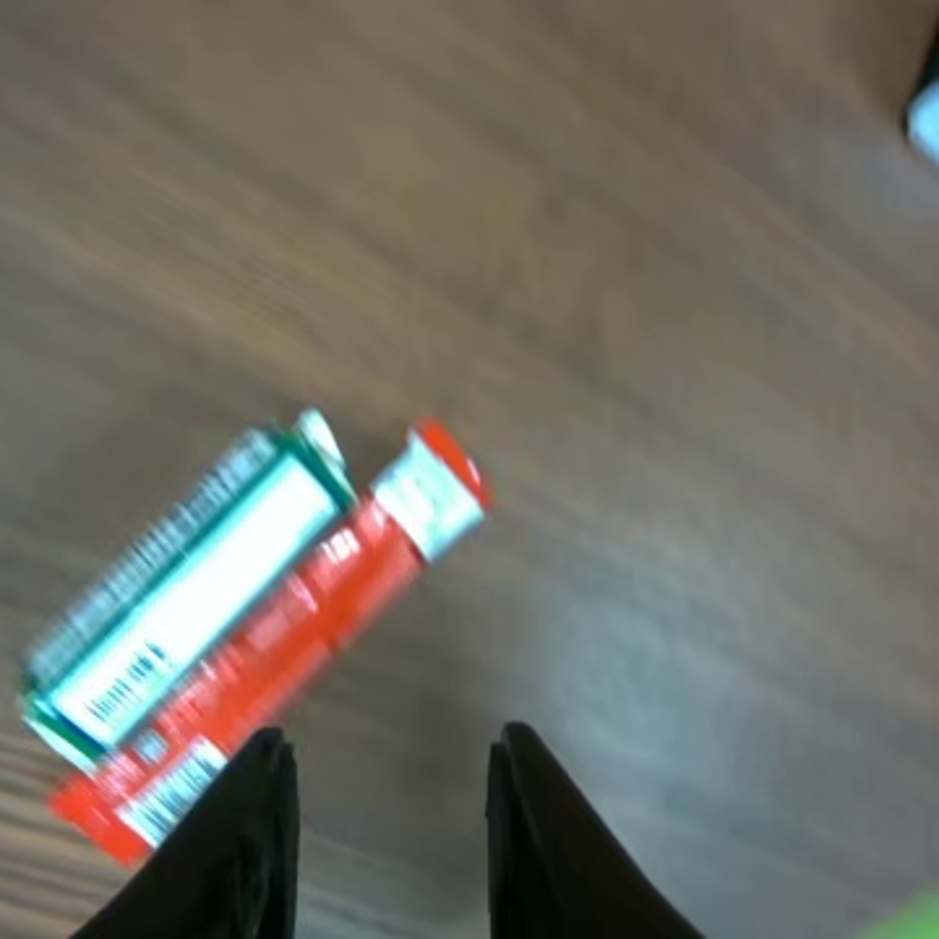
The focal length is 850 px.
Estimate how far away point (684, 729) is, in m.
0.32
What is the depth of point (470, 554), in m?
0.28
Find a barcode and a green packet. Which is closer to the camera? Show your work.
Barcode: at (144, 809), depth: about 23.5 cm
Green packet: at (144, 624), depth: about 20.5 cm
Comparison: 20.5 < 23.5
Closer: green packet
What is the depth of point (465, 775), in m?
0.28
